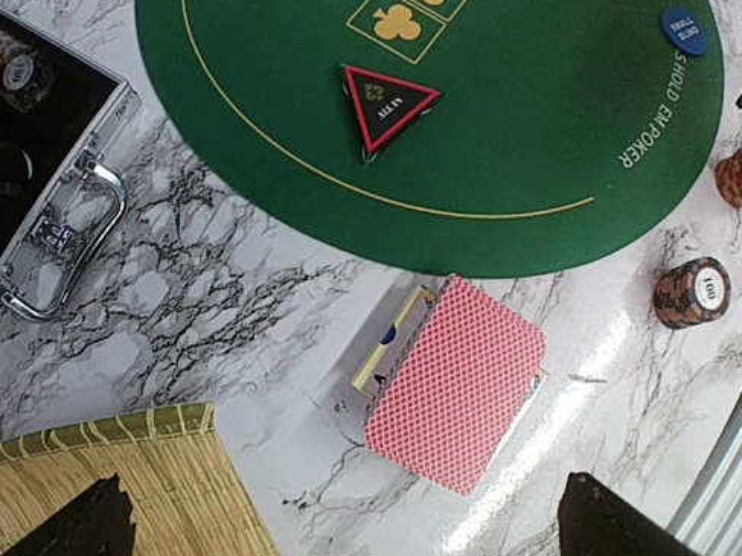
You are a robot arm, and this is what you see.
Q1. If grasping right here misses the red-backed card deck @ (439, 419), should the retry be further to the right or left in the camera view?
A1. Right.

Q2. Tearing strips off a print of this image starting at its top, which of the red-backed card deck or the blue disc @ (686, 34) is torn away first?
A2. The blue disc.

Q3. To keep a tool well away from the blue disc, on which side of the red-backed card deck should it wait, left or right in the image?
A3. Left.

Q4. With scissors working up from the picture's bottom, which of the blue disc or the red-backed card deck do they reach first?
A4. The red-backed card deck.

Q5. Sorting detections by x descending, would the blue disc come before or after an object sitting exactly at the image centre?
A5. Before.

